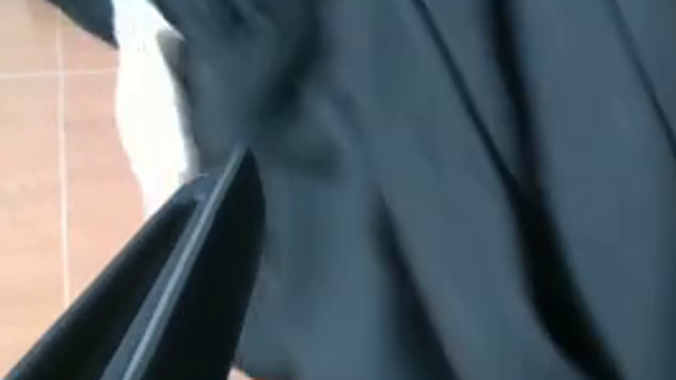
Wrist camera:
[request] how far away is point (3,246) from the camera in this shot
[reply] 1.48 m.
[request] how far away is point (90,177) from the camera in this shot
[reply] 1.59 m.
[request] how far away is point (16,36) from the camera in this shot
[reply] 1.80 m.
[request] how far away is point (70,72) from the camera in this shot
[reply] 1.75 m.
[request] Find the real distance, not the image one, between point (16,36) and point (90,177).
[reply] 0.41 m.
